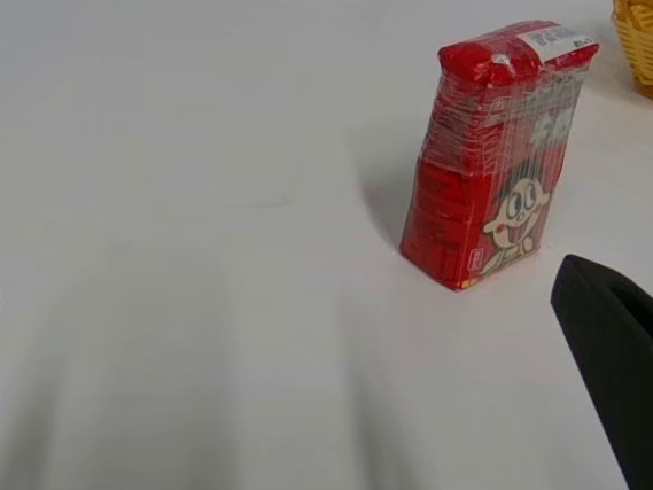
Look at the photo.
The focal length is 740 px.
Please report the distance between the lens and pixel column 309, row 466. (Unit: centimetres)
21.8 centimetres
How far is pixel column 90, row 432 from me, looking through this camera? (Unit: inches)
8.7 inches
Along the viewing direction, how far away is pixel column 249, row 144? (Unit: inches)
14.6 inches
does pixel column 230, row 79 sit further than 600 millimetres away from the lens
Nope
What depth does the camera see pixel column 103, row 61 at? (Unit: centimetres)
44.5 centimetres
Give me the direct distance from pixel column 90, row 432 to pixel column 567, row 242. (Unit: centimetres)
20.3 centimetres
